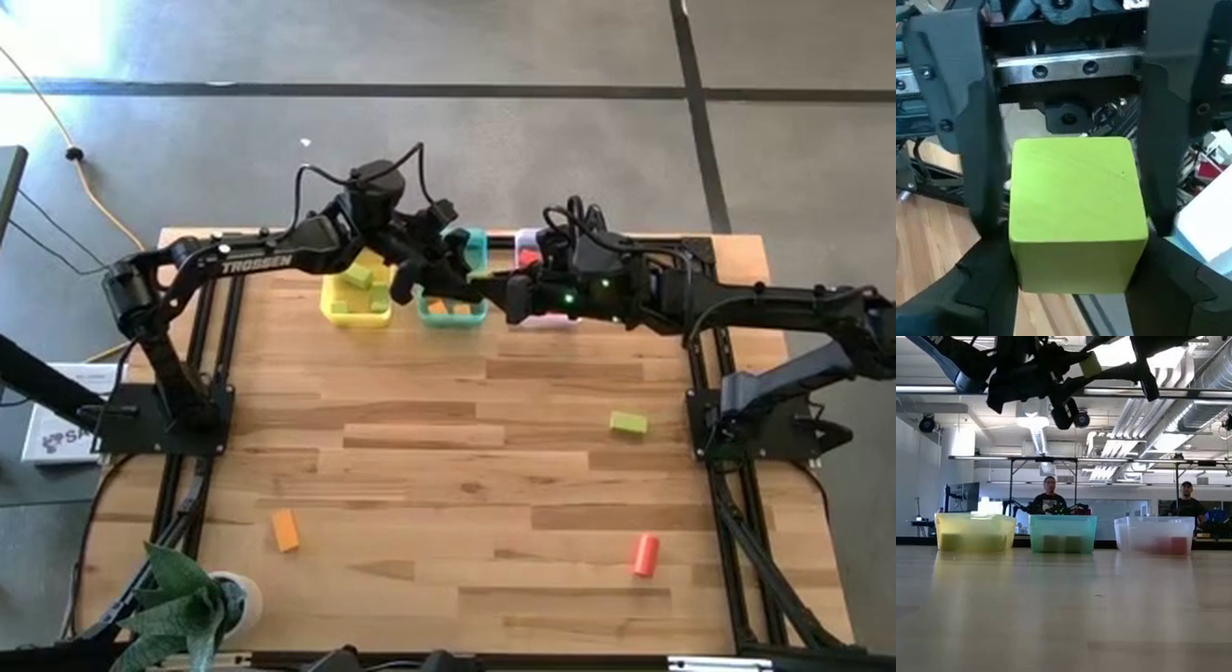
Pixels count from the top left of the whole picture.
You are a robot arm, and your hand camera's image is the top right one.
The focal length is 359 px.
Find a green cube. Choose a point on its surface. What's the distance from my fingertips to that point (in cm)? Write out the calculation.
Where the fingertips would meet: at (1069, 239), depth: about 11.0 cm
Green cube: at (1077, 213), depth: about 8.3 cm
Forward = object depth - fingertip depth = 8.3 - 11.0 = -2.7 cm
Right of the fingertips: about -0.1 cm
Down from the fingertips: about -1.0 cm
Total distance = sqrt(forward^2 + right^2 + down^2) = sqrt((-2.7)^2 + (-0.1)^2 + (-1.0)^2) = 2.9 cm
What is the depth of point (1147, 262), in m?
0.083
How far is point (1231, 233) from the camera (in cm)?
262.1
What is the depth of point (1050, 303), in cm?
59.9
